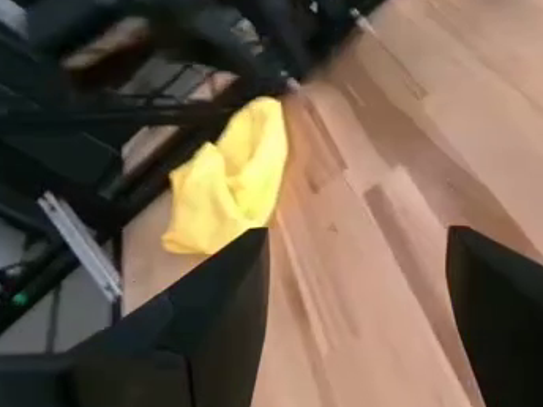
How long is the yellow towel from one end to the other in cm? 18.2cm
